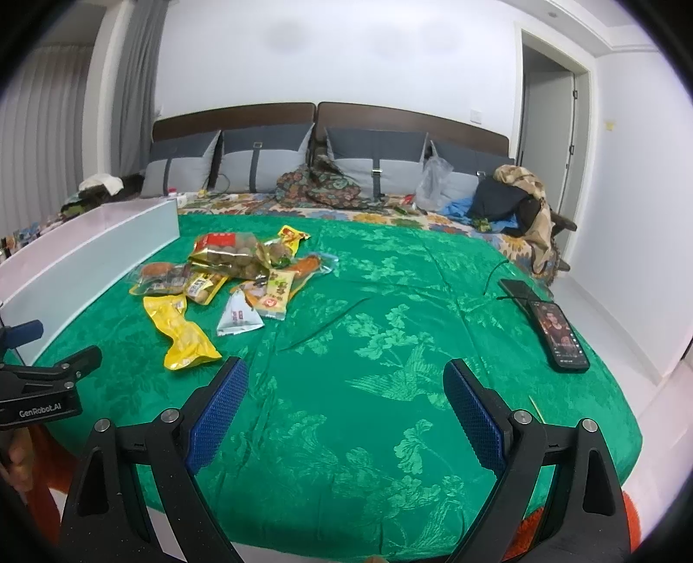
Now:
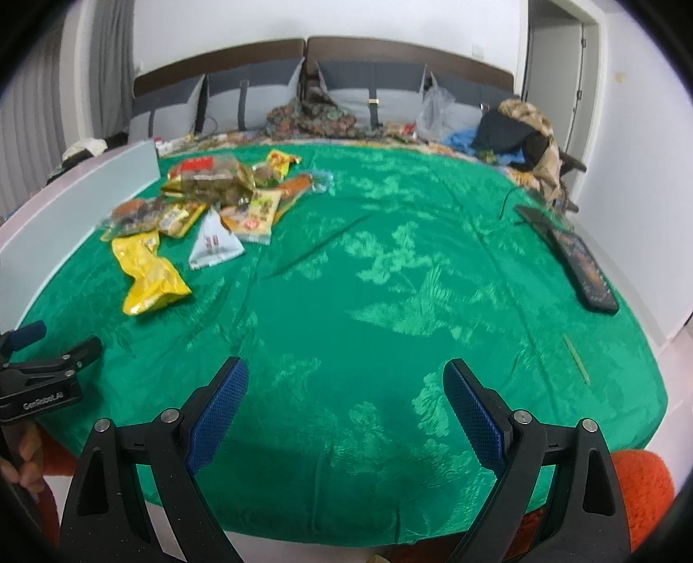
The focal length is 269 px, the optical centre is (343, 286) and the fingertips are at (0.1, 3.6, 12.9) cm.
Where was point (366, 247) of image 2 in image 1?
[364, 328]
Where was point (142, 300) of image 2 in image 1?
[180, 359]
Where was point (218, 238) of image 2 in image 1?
[243, 313]
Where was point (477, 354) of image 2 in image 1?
[449, 415]
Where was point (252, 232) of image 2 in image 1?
[270, 310]
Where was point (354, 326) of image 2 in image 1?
[353, 392]
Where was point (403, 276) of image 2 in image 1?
[393, 353]
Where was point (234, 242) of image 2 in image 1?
[255, 317]
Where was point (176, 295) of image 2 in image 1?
[208, 358]
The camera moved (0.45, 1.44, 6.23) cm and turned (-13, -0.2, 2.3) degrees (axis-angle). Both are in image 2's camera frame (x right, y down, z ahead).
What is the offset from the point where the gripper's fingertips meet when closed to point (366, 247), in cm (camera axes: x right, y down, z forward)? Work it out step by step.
In image 1: (364, 328)
Lens distortion: small
Corrected for the turn = (364, 328) rotated by (13, 0.2, -2.3) degrees = (365, 266)
Parallax in y = 266 - 247 = 19 px
Pixels from centre = 266 - 286 = -20 px
Depth = (focal length * move down - pixels from centre * move ahead) / parallax = (269 * 1.44 - (-20) * 6.23) / 19 = (387.36 - (-124.6)) / 19 = 511.96 / 19 = 26.9 cm
Right of the camera = (x - centre x) * depth / focal length = (366 - 343) * 26.9 / 269 = 2.3 cm
Down from the camera = (y - centre y) * depth / focal length = (247 - 286) * 26.9 / 269 = -3.9 cm
From the fingertips = (right, down, depth) - fingertips = (2.3, -3.9, 26.9) - (0.1, 3.6, 12.9) = (2.2, -7.5, 14.0) cm
Between the fingers? no
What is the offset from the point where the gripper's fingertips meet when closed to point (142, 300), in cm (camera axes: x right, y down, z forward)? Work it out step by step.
In image 1: (180, 359)
Lens distortion: too large to triangulate
Depth: about 17.1 cm
Right of the camera: about -16.0 cm
Down from the camera: about 1.1 cm
From the fingertips = (right, down, depth) - fingertips = (-16.0, 1.1, 17.1) - (0.1, 3.6, 12.9) = (-16.1, -2.5, 4.2) cm
Between the fingers? no
